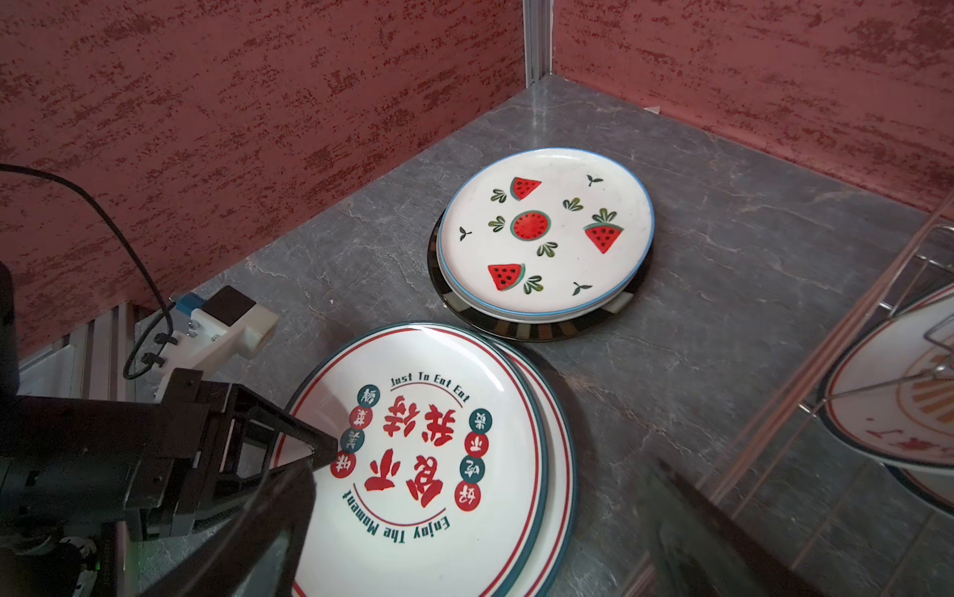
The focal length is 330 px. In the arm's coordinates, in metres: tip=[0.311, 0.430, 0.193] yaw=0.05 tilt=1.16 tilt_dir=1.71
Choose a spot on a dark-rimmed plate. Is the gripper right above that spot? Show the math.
Dark-rimmed plate: pixel (537, 332)
Where the gripper would land: (517, 540)
Error right in the image ≈ 0.028 m
Error up in the image ≈ 0.137 m
Image right, in the arm's axes = (cos(yaw), sin(yaw)) = (cos(0.05), sin(0.05)) = (0.999, 0.050)
Image up, in the arm's axes = (-sin(yaw), cos(yaw)) = (-0.050, 0.999)
Move = error right × image right + error up × image up = 0.028 × (0.999, 0.050) + 0.137 × (-0.050, 0.999) = (0.021, 0.138) m
Target = tip + move = (0.311, 0.430) + (0.021, 0.138) = (0.332, 0.568) m
Distance to move = √(0.021² + 0.138²) = 0.140 m
Lined up (within 0.02 m)? 0.140 ≥ 0.02, so no
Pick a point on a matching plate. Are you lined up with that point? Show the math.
Matching plate: pixel (560, 466)
Where the gripper would land: (517, 540)
Error right in the image ≈ 0.031 m
Error up in the image ≈ 0.038 m
Image right, in the arm's axes = (cos(yaw), sin(yaw)) = (cos(0.05), sin(0.05)) = (0.999, 0.050)
Image up, in the arm's axes = (-sin(yaw), cos(yaw)) = (-0.050, 0.999)
Move = error right × image right + error up × image up = 0.031 × (0.999, 0.050) + 0.038 × (-0.050, 0.999) = (0.029, 0.040) m
Target = tip + move = (0.311, 0.430) + (0.029, 0.040) = (0.340, 0.470) m
Distance to move = √(0.029² + 0.040²) = 0.049 m
Lined up (within 0.02 m)? 0.049 ≥ 0.02, so no
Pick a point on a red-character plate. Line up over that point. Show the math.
Red-character plate: pixel (413, 453)
Where the gripper would land: (517, 540)
Error right in the image ≈ -0.076 m
Error up in the image ≈ 0.052 m
Image right, in the arm's axes = (cos(yaw), sin(yaw)) = (cos(0.05), sin(0.05)) = (0.999, 0.050)
Image up, in the arm's axes = (-sin(yaw), cos(yaw)) = (-0.050, 0.999)
Move = error right × image right + error up × image up = -0.076 × (0.999, 0.050) + 0.052 × (-0.050, 0.999) = (-0.079, 0.048) m
Target = tip + move = (0.311, 0.430) + (-0.079, 0.048) = (0.232, 0.478) m
Distance to move = √((-0.079)² + 0.048²) = 0.092 m
Lined up to begin with (within 0.02 m)? 0.092 ≥ 0.02, so no
